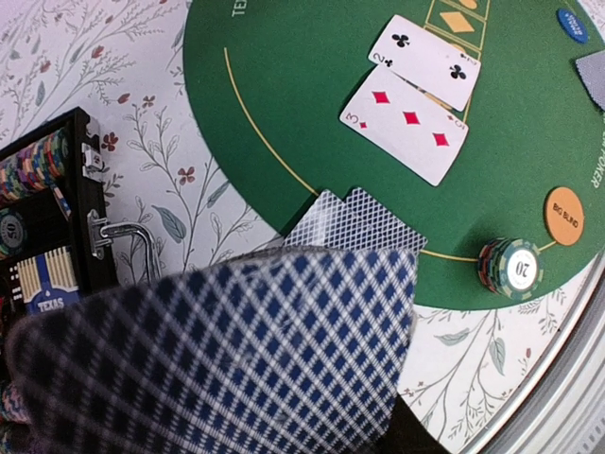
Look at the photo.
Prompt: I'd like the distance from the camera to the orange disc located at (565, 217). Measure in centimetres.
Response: About 20.6 cm from the camera.

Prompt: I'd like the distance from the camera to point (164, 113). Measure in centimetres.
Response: The camera is 22.6 cm from point (164, 113).

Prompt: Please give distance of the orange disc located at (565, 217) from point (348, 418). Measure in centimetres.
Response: Around 26.4 cm.

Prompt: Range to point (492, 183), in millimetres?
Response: About 213 mm from the camera.

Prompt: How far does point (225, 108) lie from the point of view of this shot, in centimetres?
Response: Roughly 22.4 cm from the viewpoint.

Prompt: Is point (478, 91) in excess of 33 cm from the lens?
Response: No.

